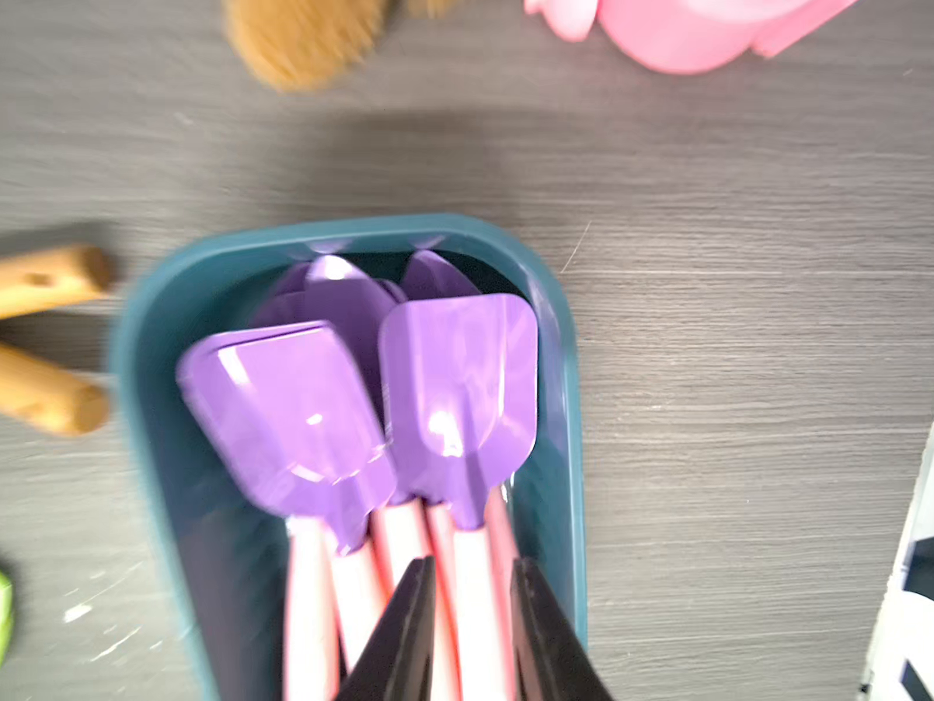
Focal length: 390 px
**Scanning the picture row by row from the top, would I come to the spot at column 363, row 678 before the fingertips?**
no

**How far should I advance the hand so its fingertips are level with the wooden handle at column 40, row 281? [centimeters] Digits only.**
10.0

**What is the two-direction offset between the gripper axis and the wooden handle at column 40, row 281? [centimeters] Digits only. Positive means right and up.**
-19.2, 3.8

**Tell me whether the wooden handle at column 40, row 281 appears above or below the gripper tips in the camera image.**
above

